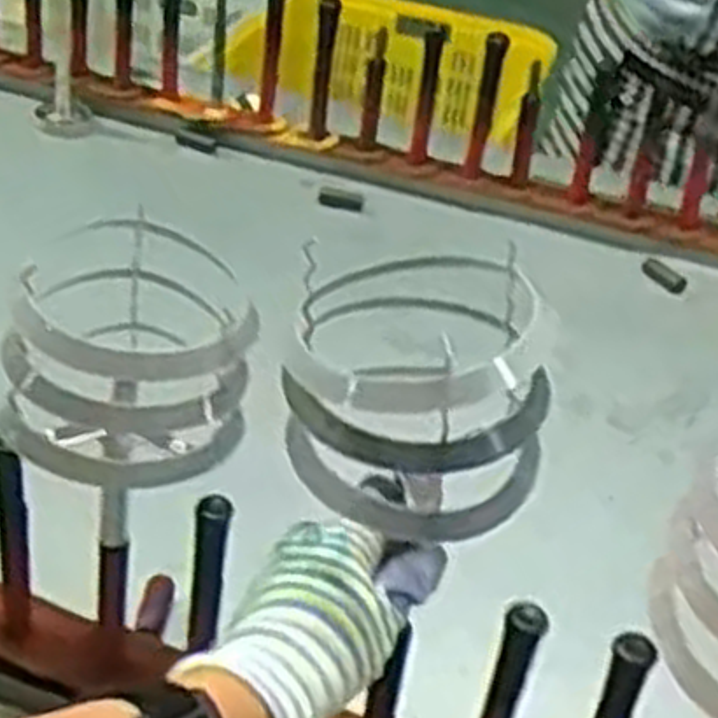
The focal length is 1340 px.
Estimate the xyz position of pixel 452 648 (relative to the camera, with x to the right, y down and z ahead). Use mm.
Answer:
(72, 222, 1054)

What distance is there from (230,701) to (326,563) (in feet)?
0.27

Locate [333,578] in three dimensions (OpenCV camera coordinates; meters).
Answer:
(-0.011, 0.094, 0.587)

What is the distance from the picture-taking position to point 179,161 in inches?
53.21

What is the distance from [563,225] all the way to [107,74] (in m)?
0.52

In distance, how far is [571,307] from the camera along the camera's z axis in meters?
1.16

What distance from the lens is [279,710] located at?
21.08 inches

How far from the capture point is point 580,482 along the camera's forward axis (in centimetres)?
104.2

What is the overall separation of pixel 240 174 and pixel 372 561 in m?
0.79

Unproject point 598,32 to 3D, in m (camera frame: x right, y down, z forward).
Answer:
(0.317, -0.433, 1.755)

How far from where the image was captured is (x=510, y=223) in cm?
125.3

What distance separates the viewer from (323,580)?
0.59 meters

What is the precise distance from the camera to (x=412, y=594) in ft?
2.01

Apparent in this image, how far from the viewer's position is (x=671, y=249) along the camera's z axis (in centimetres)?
122.9

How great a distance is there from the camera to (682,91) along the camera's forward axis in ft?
5.35

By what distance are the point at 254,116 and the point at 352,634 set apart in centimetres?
84.3

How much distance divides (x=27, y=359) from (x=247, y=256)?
71.0 centimetres

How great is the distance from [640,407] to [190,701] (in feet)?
2.07
